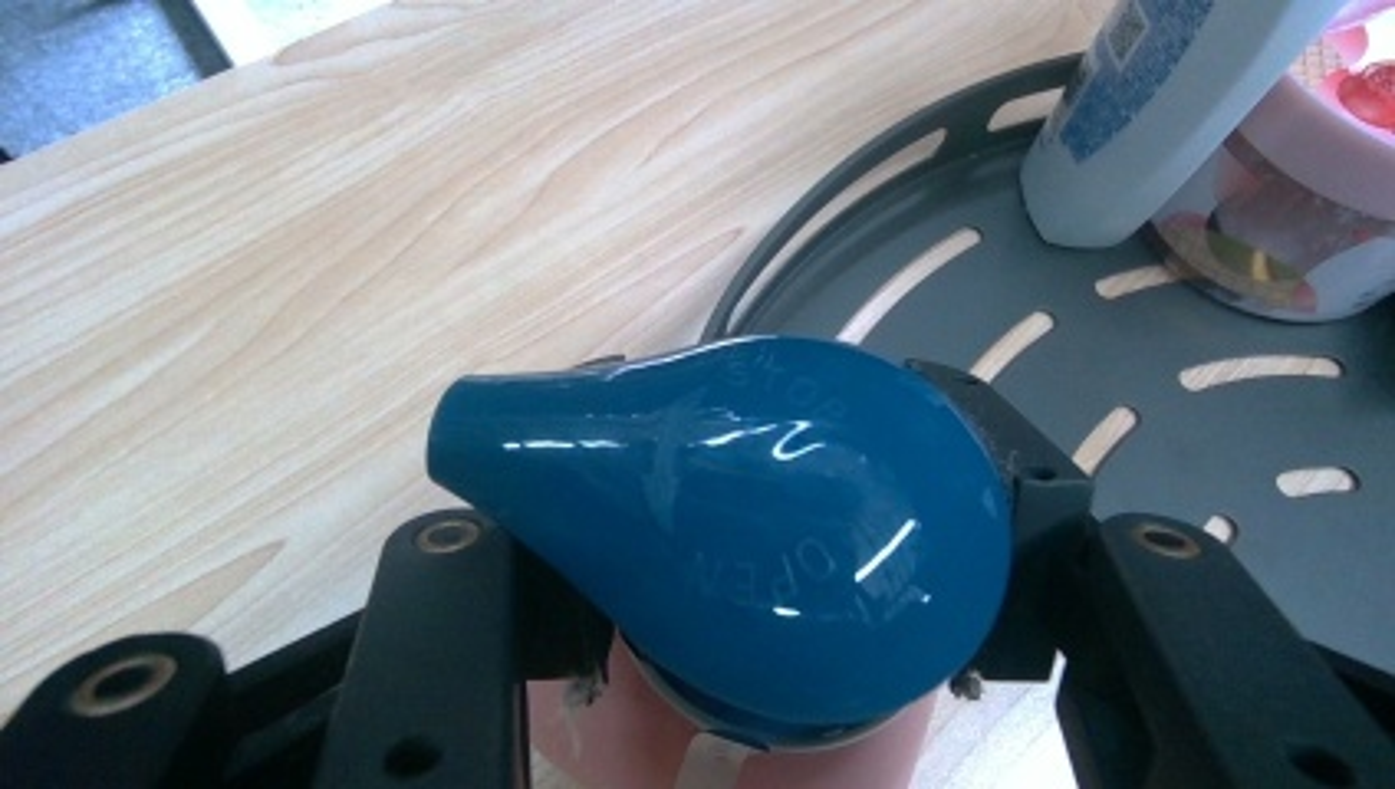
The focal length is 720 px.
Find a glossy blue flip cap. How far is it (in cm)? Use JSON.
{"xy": [748, 484], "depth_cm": 6.9}
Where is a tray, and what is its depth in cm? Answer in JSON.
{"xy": [1218, 409], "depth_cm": 22.7}
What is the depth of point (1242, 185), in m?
0.21
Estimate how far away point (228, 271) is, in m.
0.24
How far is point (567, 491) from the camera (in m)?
0.07
